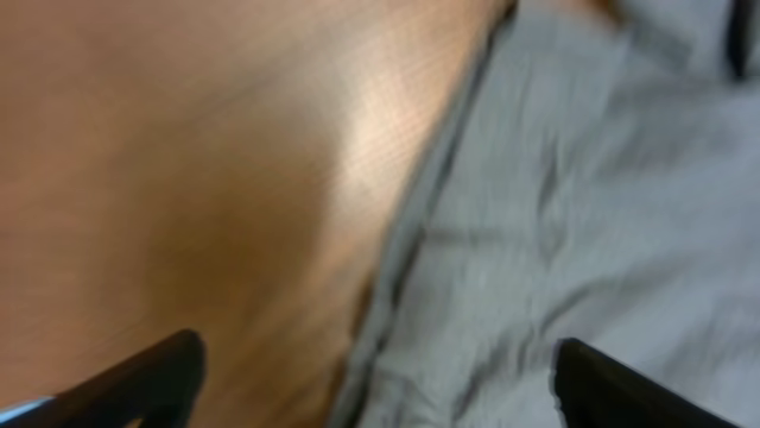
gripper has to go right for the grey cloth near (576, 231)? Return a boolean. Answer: True
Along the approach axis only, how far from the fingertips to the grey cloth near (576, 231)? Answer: 11.6 centimetres
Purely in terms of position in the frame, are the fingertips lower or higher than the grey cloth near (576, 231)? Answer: Lower
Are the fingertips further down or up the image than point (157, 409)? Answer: Up
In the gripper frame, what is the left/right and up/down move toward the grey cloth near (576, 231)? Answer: 10.8 centimetres right and 2.9 centimetres down
